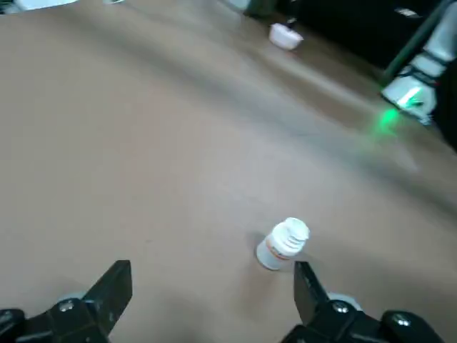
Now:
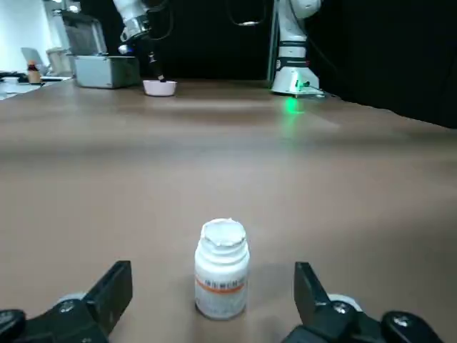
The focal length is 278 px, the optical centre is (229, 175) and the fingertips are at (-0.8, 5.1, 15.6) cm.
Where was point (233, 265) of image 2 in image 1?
[291, 248]
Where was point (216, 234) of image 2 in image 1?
[293, 229]
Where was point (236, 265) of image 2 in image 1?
[293, 249]
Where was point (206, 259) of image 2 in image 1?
[280, 237]
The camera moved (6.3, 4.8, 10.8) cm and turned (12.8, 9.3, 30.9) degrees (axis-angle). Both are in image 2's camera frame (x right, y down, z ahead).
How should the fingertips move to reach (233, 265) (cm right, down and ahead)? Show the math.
Same point in image 1: (291, 248)
Lens distortion: small
With the camera's turn undone = (291, 248) rotated by (-12.8, -9.3, -30.9) degrees = (296, 279)
Disparity in x = 296 − 233 = 63 px
Pixels from centre = 296 − 229 = 67 px
Depth = (focal length × move right − pixels from centre × move ahead) ÷ disparity = (278 × 6.3 − 67 × 10.8) ÷ 63 = (1751.4 − 723.6) ÷ 63 = 1027.8 ÷ 63 = 16.3 cm
Right of the camera = (x − centre x) × depth ÷ focal length = (233 − 229) × 16.3 ÷ 278 = 0.2 cm
Down from the camera = (y − centre y) × depth ÷ focal length = (265 − 175) × 16.3 ÷ 278 = 5.3 cm
From the fingertips = (right, down, depth) − fingertips = (0.2, 5.3, 16.3) − (-0.8, 5.1, 15.6) = (1.0, 0.2, 0.7) cm
Would the fingertips close on that exact spot? maybe
